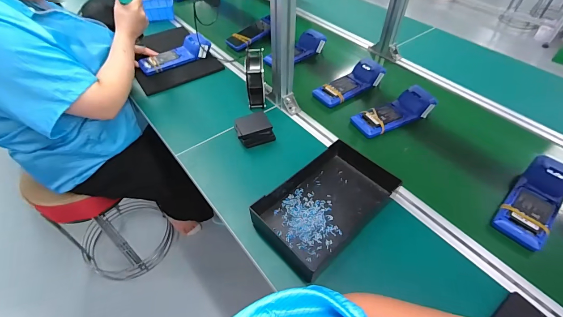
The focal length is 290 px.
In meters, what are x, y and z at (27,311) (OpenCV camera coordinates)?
(-1.007, 0.608, 1.152)

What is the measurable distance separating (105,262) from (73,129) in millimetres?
762

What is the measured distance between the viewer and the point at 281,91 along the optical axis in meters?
0.748

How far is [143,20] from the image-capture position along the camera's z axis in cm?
78.4

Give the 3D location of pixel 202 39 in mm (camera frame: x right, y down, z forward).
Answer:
(-251, -377, 917)

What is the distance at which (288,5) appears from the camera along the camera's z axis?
600mm

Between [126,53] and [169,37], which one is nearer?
[126,53]

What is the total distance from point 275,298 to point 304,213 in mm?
248

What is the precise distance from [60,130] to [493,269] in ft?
3.195

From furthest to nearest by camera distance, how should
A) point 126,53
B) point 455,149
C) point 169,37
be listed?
1. point 169,37
2. point 126,53
3. point 455,149

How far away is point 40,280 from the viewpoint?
1.225 metres

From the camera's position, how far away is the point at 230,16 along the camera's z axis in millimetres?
1433

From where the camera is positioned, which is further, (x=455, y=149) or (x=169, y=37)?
(x=169, y=37)

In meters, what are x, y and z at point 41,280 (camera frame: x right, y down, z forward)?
(-1.011, 0.516, 1.225)

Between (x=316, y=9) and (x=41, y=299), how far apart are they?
1.875 metres

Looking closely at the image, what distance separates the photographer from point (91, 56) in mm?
720

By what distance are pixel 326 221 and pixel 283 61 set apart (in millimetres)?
385

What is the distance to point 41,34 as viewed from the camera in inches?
23.71

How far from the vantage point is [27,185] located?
86.6 cm

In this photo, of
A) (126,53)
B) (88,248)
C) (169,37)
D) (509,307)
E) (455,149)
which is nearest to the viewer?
(509,307)

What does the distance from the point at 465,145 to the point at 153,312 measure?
128.9 cm

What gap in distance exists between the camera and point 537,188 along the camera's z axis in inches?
23.37
